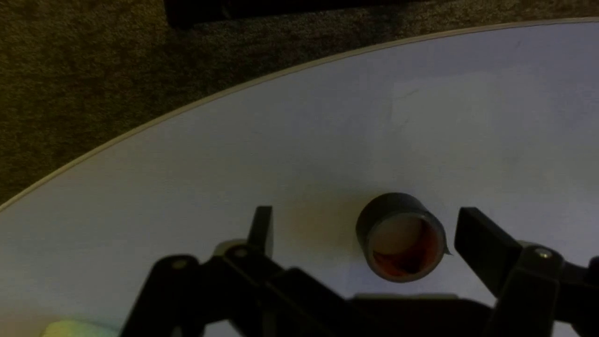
In the real scene, the black tape roll seen at [388, 206] and the surface at [558, 180] are separated by 4.4 inches, point to point.
The image puts the black tape roll seen at [388, 206] at a depth of 8.0 inches.
The surface at [565, 66] and the surface at [3, 235] sit about 13.8 inches from each other.
